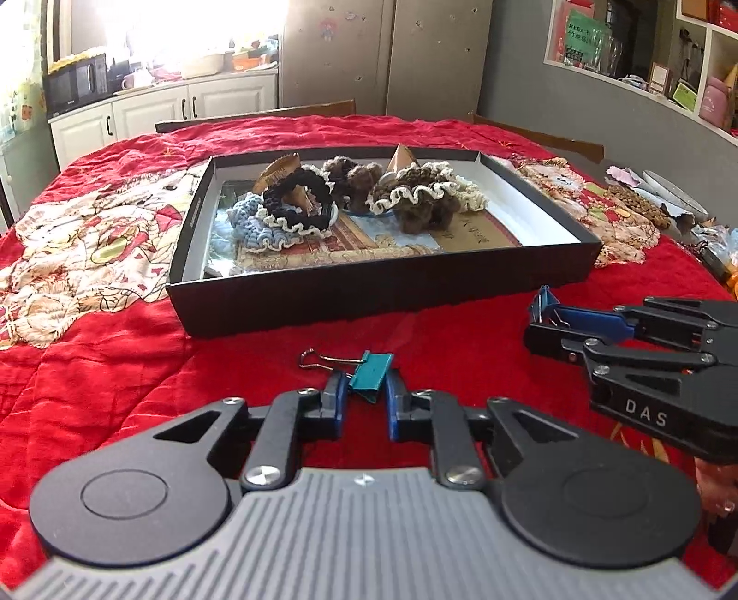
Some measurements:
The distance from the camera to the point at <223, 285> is 7in.
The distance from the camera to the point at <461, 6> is 42in.
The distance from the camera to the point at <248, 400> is 6in.
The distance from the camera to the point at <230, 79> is 54in.
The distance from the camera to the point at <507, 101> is 51in.
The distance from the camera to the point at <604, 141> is 34in.
